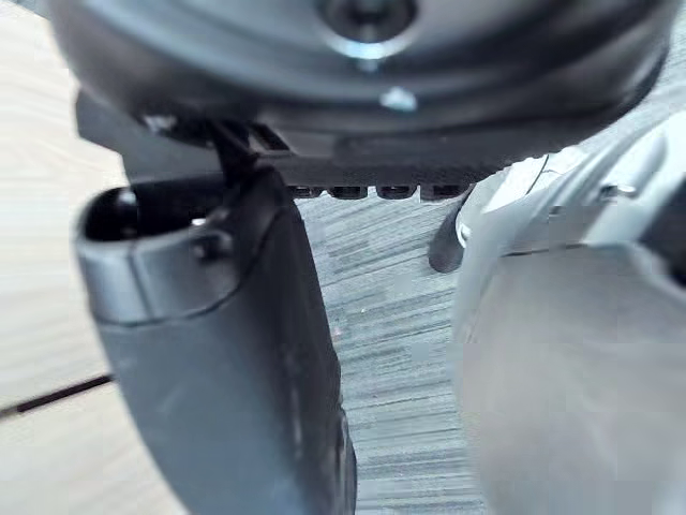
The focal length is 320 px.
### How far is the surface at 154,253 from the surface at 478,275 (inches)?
5.4 in or so.

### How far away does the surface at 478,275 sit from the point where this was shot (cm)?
Roughly 14.9 cm.

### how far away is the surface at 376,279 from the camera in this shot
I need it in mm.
644 mm, roughly.

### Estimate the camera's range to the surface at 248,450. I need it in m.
0.051 m, roughly.

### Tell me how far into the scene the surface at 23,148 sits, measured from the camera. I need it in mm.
Estimated at 330 mm.

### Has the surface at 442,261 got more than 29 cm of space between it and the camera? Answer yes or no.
yes

